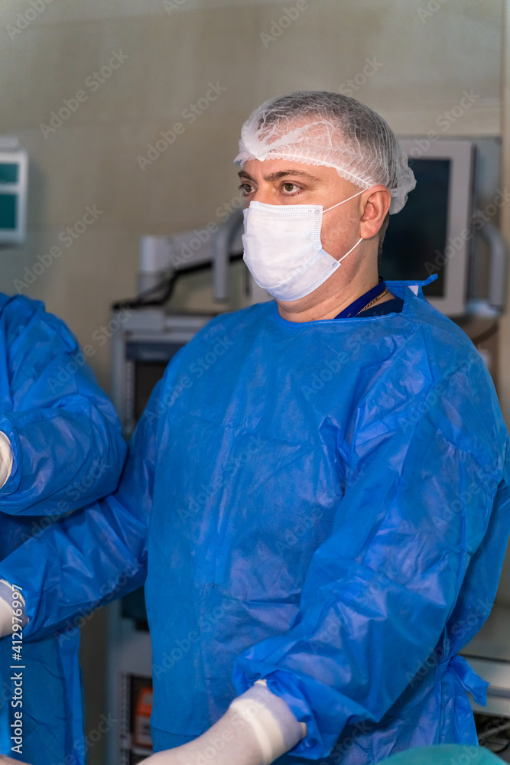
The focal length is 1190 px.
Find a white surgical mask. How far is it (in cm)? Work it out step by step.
Position in the image: (288, 247)
Opposite edges: (268, 204), (308, 293)
Apparent span = sqrt((308 - 268)**2 + (293 - 204)**2) = 98 px
True span ~ 13.6 cm
Distance from the camera = focal length * true span / apparent span = 1190 * 13.6 / 98 = 165.1 cm
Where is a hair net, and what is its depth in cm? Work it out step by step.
Position in the image: (329, 139)
Opposite edges: (251, 115), (411, 170)
Apparent span = sqrt((411 - 251)**2 + (170 - 115)**2) = 169 px
True span ~ 23.7 cm
Distance from the camera = focal length * true span / apparent span = 1190 * 23.7 / 169 = 166.9 cm
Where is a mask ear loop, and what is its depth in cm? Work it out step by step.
Position in the image: (336, 206)
Opposite edges: (346, 256), (349, 196)
Apparent span = sqrt((349 - 346)**2 + (256 - 196)**2) = 60 px
True span ~ 8.4 cm
Distance from the camera = focal length * true span / apparent span = 1190 * 8.4 / 60 = 166.6 cm
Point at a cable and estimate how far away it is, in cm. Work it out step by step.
Position in the image: (167, 286)
Opposite edges: (113, 309), (242, 252)
Apparent span = sqrt((242 - 113)**2 + (309 - 252)**2) = 141 px
True span ~ 30.3 cm
Distance from the camera = focal length * true span / apparent span = 1190 * 30.3 / 141 = 255.7 cm
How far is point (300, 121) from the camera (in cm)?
165.8
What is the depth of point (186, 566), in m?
1.660
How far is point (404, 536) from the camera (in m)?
1.455
